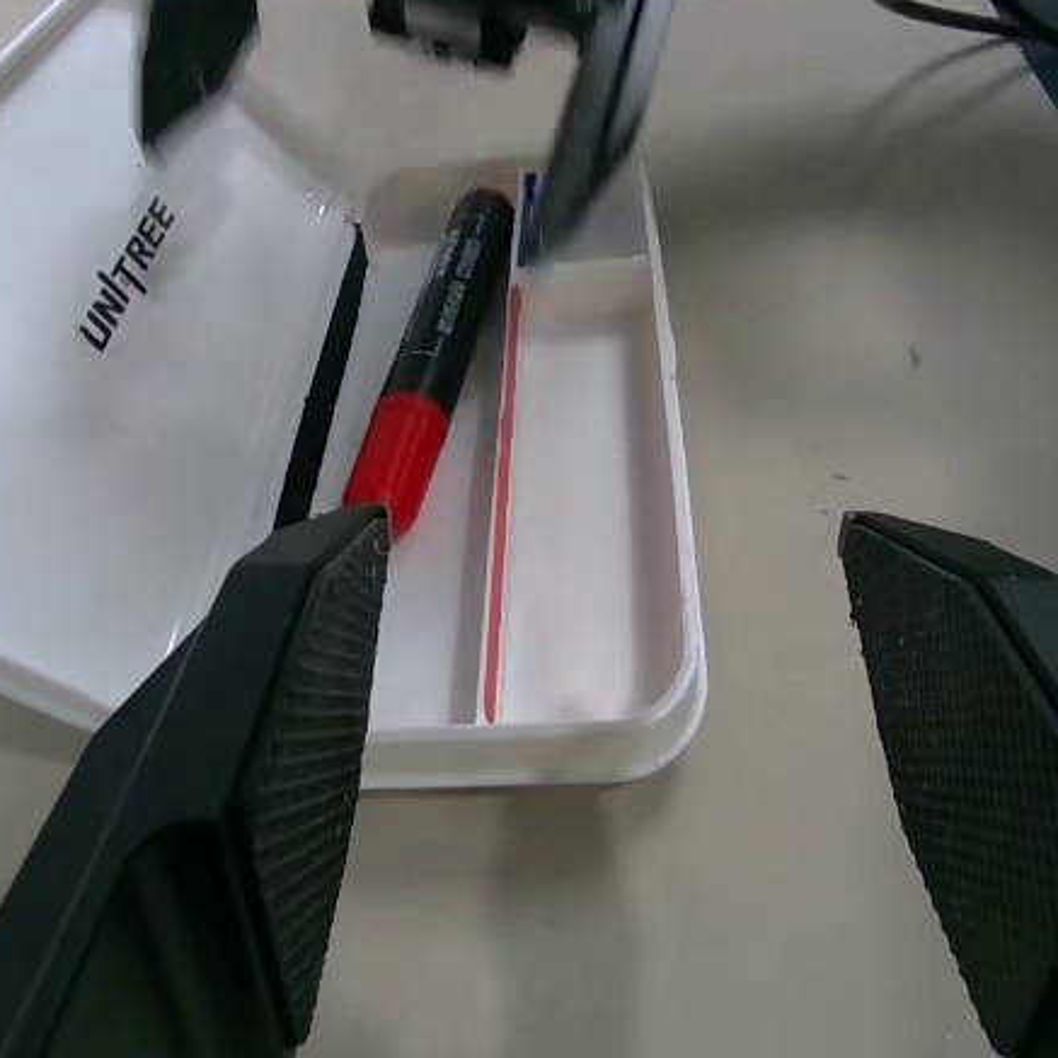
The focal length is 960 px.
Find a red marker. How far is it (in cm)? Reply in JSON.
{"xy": [420, 357], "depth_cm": 22.6}
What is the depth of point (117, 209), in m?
0.209
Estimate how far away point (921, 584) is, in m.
0.085
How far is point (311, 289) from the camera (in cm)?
25.3
